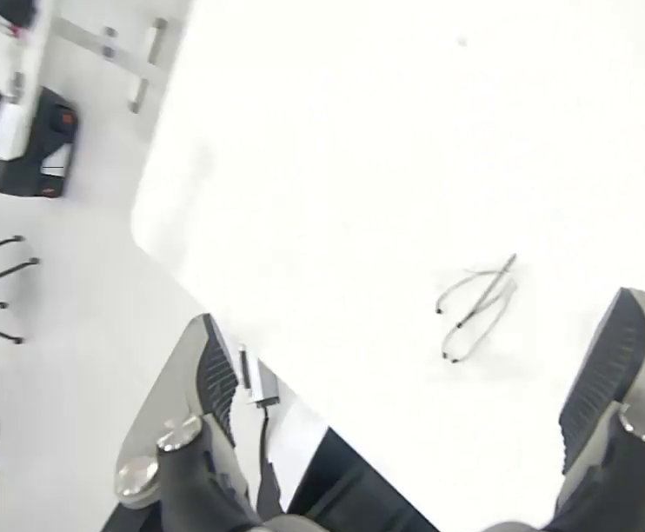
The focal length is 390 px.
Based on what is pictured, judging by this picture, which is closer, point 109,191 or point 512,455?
point 512,455

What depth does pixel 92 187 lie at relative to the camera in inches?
106.26

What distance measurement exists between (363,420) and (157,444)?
0.34 metres

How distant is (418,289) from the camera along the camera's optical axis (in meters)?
0.37

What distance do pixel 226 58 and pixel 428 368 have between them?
539 mm

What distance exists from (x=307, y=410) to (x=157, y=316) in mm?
1452

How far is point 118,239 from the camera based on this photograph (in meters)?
2.44

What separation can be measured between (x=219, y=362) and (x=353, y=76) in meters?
0.42

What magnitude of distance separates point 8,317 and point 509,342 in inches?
158.86

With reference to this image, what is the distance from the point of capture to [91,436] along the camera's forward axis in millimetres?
2478

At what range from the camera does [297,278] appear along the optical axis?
490 millimetres

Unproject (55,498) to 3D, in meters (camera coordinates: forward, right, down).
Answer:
(2.719, -1.589, 1.454)

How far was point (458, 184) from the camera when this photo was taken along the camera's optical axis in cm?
35.0

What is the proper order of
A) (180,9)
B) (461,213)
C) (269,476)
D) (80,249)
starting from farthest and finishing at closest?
(80,249) → (180,9) → (269,476) → (461,213)

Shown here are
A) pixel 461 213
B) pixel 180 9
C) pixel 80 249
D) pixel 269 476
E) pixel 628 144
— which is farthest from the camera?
pixel 80 249

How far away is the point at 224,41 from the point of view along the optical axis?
25.10 inches

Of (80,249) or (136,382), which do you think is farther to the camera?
(80,249)

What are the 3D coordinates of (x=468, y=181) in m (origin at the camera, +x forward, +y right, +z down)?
(0.343, 0.138, -0.078)

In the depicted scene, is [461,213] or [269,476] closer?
[461,213]

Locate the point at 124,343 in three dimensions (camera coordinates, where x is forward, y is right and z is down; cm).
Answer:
(232.5, -101.3, 43.2)

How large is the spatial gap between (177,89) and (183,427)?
2.406 ft

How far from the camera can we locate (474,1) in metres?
0.35

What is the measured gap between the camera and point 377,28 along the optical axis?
1.430 ft
